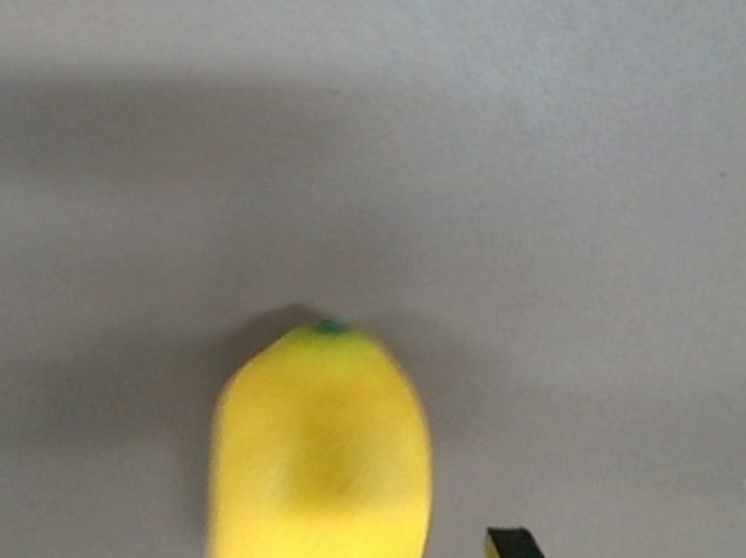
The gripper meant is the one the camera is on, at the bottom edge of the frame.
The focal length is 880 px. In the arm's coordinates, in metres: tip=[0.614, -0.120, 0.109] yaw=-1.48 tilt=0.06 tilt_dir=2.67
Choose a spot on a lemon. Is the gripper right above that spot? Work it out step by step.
Lemon: pixel (323, 479)
Where the gripper would land: (244, 452)
Error right in the image ~ 0.019 m
Error up in the image ~ -0.006 m
Image right, in the arm's axes = (cos(yaw), sin(yaw)) = (cos(-1.48), sin(-1.48)) = (0.091, -0.996)
Image up, in the arm's axes = (-sin(yaw), cos(yaw)) = (0.996, 0.091)
Move = error right * image right + error up * image up = 0.019 * (0.091, -0.996) + (-0.006) * (0.996, 0.091) = (-0.004, -0.019) m
Goal = tip + move = (0.614, -0.120) + (-0.004, -0.019) = (0.610, -0.139) m
Distance to move = sqrt((-0.004)**2 + (-0.019)**2) = 0.019 m
Lined up (within 0.02 m)? 0.019 < 0.02, so yes
